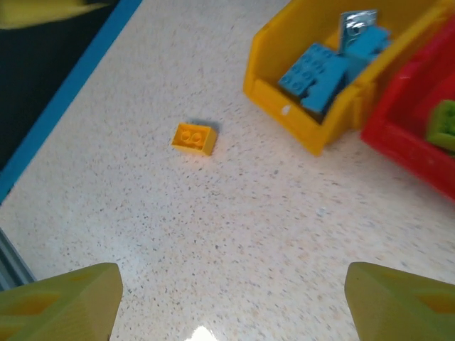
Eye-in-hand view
Query: gripper close to the small blue brick at (301, 74): should it move right or left to back off?
Result: Left.
Query: So in this shot, is the yellow bin at (306, 23) right or left of the yellow-orange lego at (193, 138)?
Result: Right.
Query: Using the yellow-orange lego at (193, 138) as the anchor, which vertical direction in the image is the yellow bin at (306, 23)? Answer up or down.
Result: Up.
